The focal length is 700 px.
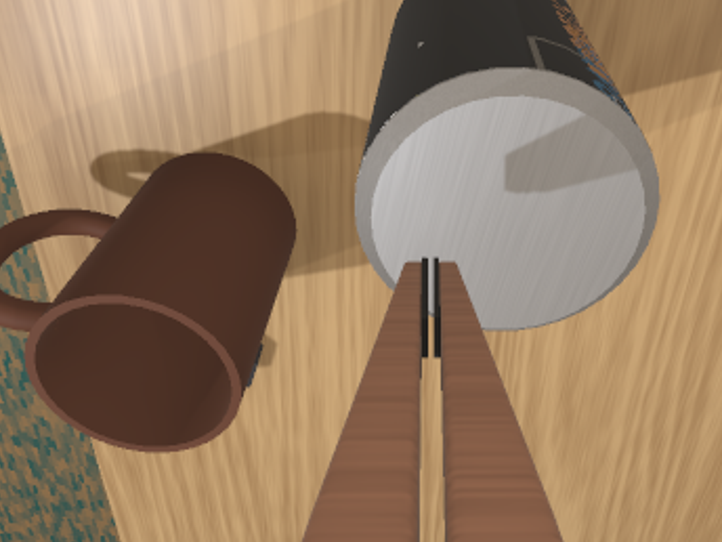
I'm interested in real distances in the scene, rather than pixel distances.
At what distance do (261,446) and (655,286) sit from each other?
0.711 feet

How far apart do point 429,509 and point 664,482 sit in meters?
0.129

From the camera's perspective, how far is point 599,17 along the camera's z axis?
0.766 feet

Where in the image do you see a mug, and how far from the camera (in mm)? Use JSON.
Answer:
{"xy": [166, 261], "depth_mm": 222}

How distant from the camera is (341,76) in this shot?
25.7 centimetres

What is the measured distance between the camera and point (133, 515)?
426mm

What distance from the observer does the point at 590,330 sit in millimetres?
315

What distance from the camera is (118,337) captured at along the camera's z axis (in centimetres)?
27.0

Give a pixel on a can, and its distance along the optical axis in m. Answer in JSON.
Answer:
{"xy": [502, 150], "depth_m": 0.136}

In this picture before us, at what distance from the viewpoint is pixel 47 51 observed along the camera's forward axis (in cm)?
26.4

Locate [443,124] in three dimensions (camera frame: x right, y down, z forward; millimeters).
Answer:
(16, -29, 134)

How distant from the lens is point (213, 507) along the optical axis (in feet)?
1.362

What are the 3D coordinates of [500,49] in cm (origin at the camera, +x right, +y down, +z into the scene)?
(2.9, -4.6, 14.0)

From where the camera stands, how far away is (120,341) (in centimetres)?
27.0
